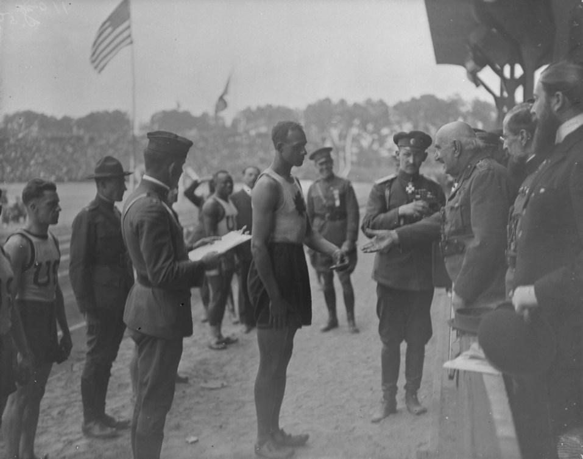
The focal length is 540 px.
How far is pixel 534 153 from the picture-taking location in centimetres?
271

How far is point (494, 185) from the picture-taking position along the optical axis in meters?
2.88

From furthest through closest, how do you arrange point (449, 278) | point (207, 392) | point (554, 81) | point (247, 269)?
1. point (247, 269)
2. point (207, 392)
3. point (449, 278)
4. point (554, 81)

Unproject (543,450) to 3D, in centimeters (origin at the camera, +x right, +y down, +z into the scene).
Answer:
(126, 110, 269)

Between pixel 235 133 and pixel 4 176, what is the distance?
1897 millimetres

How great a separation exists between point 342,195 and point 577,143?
339 centimetres

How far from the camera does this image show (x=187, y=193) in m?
5.87

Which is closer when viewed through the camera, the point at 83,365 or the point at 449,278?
the point at 449,278

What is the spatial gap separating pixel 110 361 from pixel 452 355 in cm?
235

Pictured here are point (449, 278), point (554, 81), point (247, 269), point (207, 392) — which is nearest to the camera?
point (554, 81)

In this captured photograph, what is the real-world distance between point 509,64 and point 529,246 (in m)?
2.45

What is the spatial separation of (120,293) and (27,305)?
56 cm

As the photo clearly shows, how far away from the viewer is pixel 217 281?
576 cm

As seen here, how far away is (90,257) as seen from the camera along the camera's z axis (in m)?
3.53

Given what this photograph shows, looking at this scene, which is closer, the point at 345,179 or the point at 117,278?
the point at 117,278

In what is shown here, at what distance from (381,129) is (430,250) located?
3.97ft

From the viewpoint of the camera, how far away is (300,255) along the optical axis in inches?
132

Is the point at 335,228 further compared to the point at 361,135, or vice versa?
the point at 335,228

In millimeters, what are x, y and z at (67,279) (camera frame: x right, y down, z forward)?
(-1782, 399, 4273)

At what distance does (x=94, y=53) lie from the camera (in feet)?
12.7

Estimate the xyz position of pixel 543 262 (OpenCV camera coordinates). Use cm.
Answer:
(115, 15, 246)

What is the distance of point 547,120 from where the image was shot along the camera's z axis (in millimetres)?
2439

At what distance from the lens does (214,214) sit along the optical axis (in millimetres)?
5812
